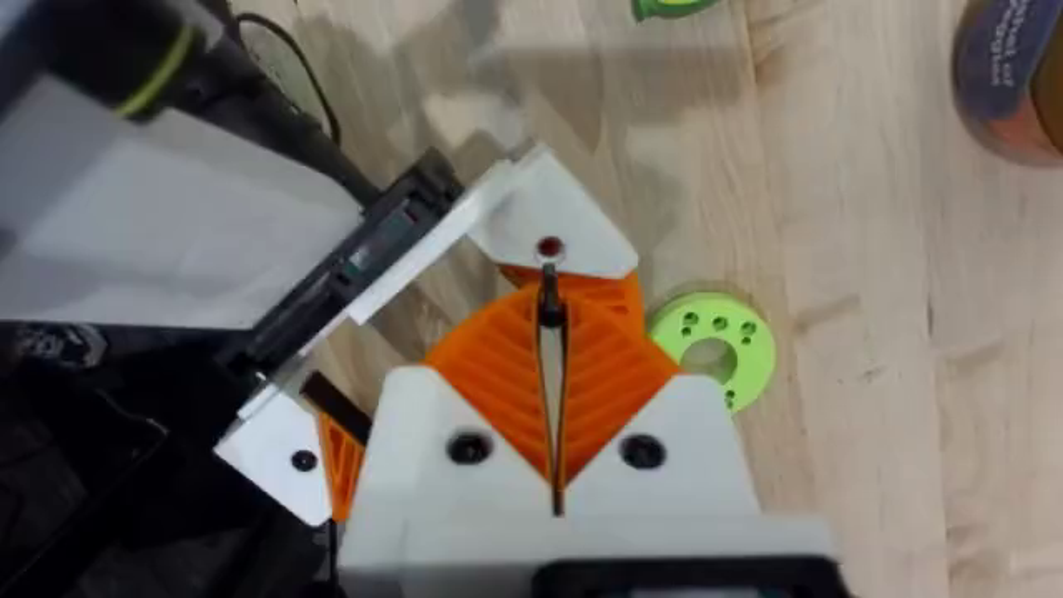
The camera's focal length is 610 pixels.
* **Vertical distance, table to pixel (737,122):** 0.0 cm.
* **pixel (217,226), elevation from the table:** 23.6 cm.
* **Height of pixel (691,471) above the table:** 29.5 cm.
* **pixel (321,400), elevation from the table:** 17.4 cm.
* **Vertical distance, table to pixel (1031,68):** 7.4 cm.
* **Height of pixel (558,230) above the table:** 17.5 cm.
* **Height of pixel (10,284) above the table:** 27.1 cm.
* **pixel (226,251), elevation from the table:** 22.9 cm.
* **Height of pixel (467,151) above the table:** 0.0 cm.
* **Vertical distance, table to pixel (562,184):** 17.5 cm.
